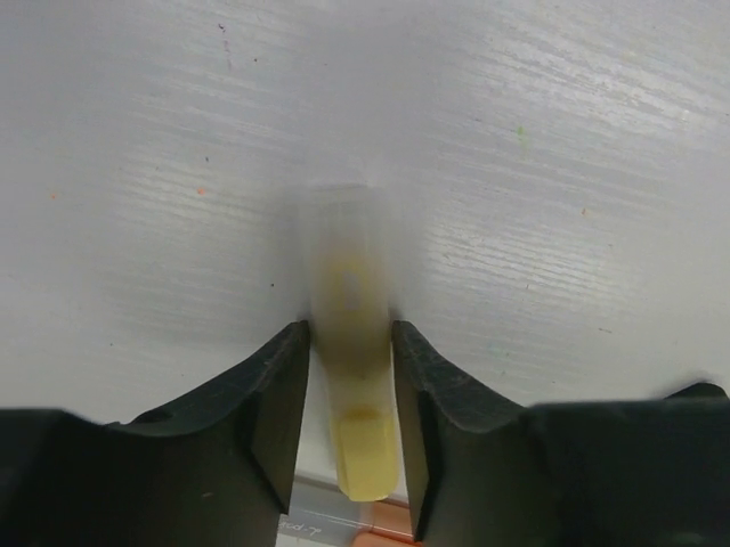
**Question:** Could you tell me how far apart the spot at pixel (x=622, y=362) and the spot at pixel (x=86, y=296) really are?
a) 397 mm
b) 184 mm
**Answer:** b

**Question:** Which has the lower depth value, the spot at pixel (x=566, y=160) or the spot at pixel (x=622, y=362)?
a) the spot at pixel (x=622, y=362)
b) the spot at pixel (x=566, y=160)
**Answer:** b

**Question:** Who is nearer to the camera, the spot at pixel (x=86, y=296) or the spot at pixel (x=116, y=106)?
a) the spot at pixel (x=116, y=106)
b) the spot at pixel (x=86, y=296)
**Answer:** a

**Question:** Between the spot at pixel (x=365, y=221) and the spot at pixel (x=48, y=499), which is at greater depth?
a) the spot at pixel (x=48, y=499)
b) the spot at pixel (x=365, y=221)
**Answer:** b

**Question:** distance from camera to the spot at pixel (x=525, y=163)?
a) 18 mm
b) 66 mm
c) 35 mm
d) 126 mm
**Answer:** d

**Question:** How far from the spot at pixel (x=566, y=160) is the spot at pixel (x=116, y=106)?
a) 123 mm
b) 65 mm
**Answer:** a

